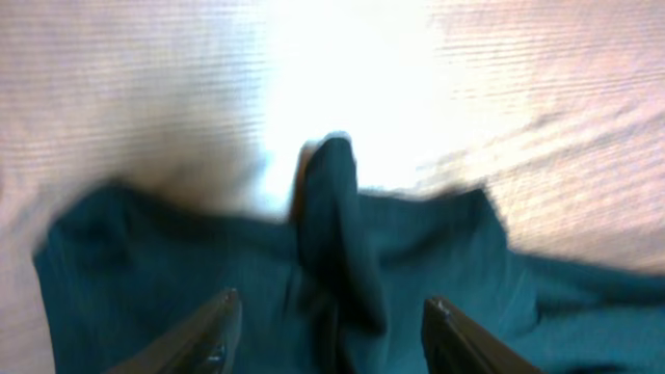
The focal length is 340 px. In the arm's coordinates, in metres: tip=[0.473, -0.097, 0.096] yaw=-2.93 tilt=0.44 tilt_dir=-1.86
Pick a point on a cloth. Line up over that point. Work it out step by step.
Cloth: pixel (336, 273)
Spot straight below the gripper: (292, 233)
Error right in the picture: about 0.026 m
Error up in the picture: about -0.024 m
Picture right, in the arm's axes = (cos(yaw), sin(yaw)) = (cos(-2.93), sin(-2.93)) = (-0.978, -0.210)
Picture up, in the arm's axes = (-sin(yaw), cos(yaw)) = (0.210, -0.978)
Move = error right * picture right + error up * picture up = 0.026 * (-0.978, -0.210) + (-0.024) * (0.210, -0.978) = (-0.030, 0.018) m
Goal = tip + move = (0.473, -0.097) + (-0.030, 0.018) = (0.443, -0.079) m
Length of the move = sqrt((-0.030)^2 + 0.018^2) = 0.035 m
Lined up to begin with (within 0.02 m)? 0.035 >= 0.02, so no
